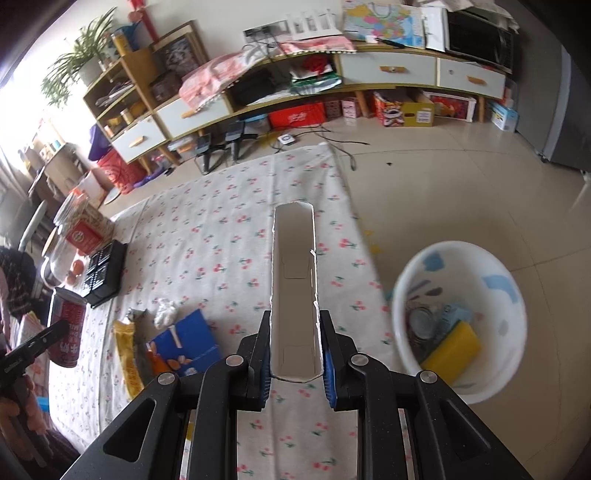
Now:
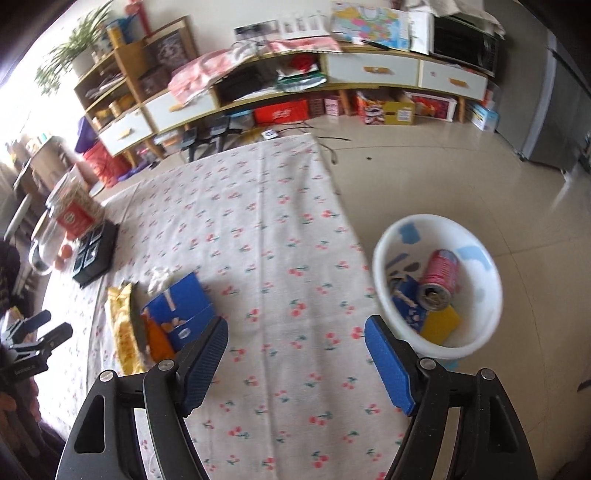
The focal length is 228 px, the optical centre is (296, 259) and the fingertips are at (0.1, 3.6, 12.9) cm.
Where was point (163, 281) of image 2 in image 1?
[169, 314]
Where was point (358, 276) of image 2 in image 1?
[376, 319]
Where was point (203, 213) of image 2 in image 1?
[211, 238]
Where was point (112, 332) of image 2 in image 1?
[120, 364]
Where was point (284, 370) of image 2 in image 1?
[291, 417]
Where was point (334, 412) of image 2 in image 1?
[338, 459]
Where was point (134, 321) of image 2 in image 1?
[140, 358]
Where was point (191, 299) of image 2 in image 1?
[197, 339]
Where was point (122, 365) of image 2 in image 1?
[132, 396]
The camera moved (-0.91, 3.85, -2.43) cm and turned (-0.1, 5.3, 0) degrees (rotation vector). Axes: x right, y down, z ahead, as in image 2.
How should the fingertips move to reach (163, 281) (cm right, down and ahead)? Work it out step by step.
Match in image 1: (169, 314)
Lens distortion: too large to triangulate
Depth ≈ 24.4 cm
Right of the camera ≈ -16.4 cm
Down from the camera ≈ 2.6 cm
From the fingertips = (right, down, depth) - fingertips = (-16.4, 2.6, 24.4) - (0.1, 3.6, 12.9) = (-16.5, -1.0, 11.5) cm
Between the fingers? no
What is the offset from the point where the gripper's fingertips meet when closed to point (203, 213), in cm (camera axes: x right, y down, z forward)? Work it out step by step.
Match in image 1: (211, 238)
Lens distortion: too large to triangulate
Depth ≈ 31.3 cm
Right of the camera ≈ -13.8 cm
Down from the camera ≈ -6.9 cm
From the fingertips = (right, down, depth) - fingertips = (-13.8, -6.9, 31.3) - (0.1, 3.6, 12.9) = (-13.9, -10.5, 18.4) cm
Between the fingers? no
